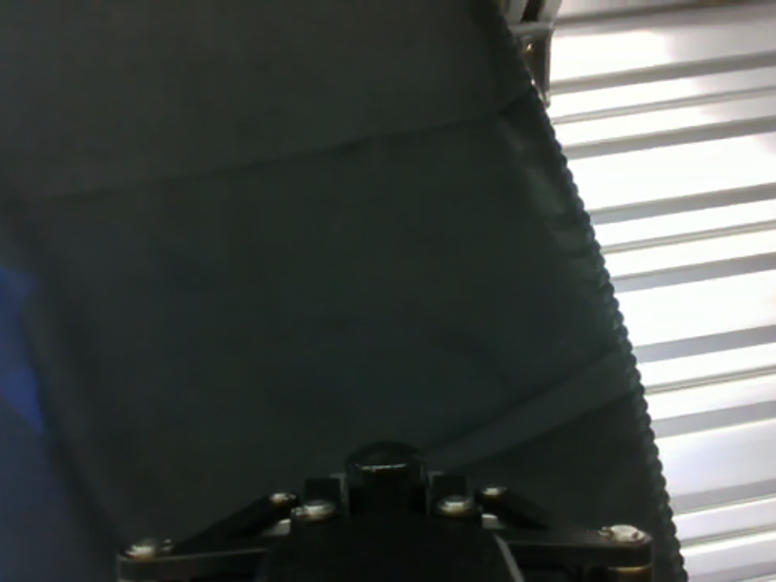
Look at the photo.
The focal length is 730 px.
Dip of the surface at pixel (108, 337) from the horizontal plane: 0°
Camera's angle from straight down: 15°
